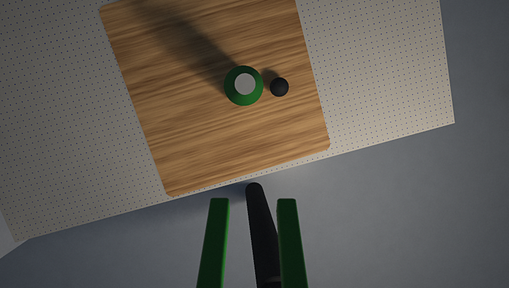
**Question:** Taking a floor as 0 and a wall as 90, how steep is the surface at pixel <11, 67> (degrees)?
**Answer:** approximately 0 degrees

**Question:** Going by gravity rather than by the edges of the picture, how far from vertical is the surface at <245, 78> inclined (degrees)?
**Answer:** approximately 90 degrees

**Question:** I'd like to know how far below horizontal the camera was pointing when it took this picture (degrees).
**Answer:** approximately 80 degrees

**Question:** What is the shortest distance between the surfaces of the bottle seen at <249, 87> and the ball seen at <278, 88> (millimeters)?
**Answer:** approximately 25 millimeters

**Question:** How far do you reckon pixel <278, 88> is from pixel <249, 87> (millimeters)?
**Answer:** approximately 166 millimeters

